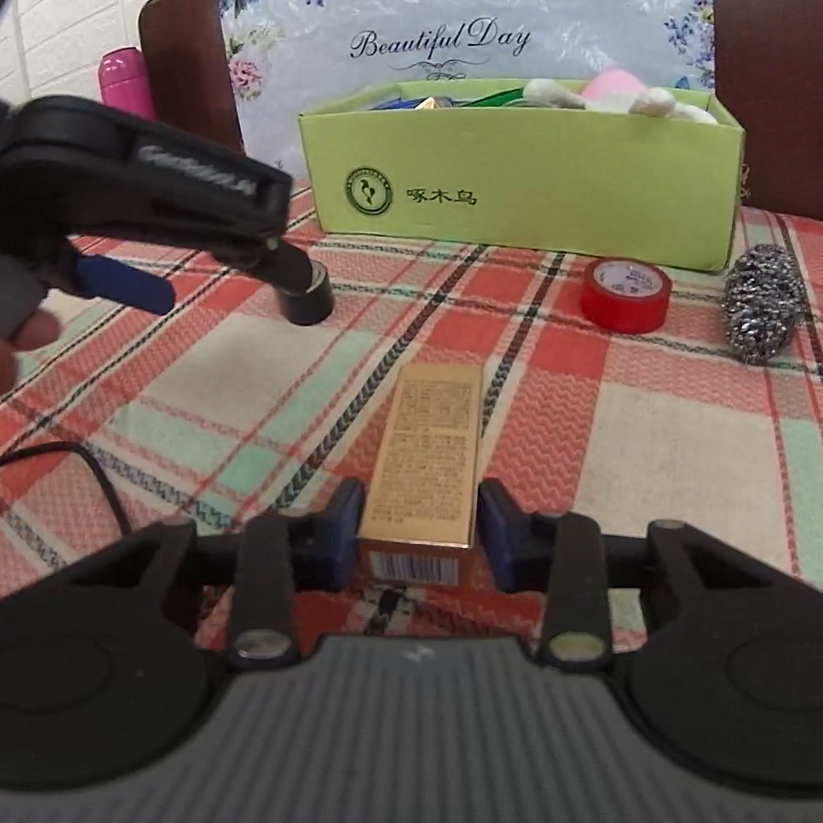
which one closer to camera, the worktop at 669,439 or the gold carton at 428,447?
The gold carton.
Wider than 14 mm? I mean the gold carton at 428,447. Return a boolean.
True
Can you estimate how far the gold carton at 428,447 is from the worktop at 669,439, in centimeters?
~10 cm.
